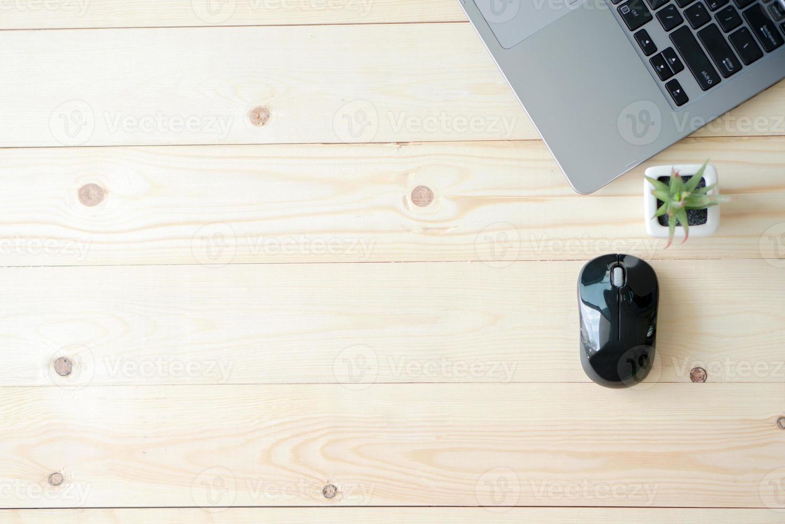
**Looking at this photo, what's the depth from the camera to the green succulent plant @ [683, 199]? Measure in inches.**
22.5 inches or so.

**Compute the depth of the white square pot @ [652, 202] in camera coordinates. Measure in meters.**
I'd say 0.603 meters.

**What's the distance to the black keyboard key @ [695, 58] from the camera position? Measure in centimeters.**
59.1 centimeters, roughly.

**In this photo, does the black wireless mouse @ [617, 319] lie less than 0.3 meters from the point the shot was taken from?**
no

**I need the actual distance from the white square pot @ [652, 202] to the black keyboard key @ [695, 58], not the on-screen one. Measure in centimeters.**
They're about 11.0 centimeters apart.

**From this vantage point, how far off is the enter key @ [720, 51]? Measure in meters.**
About 0.590 meters.

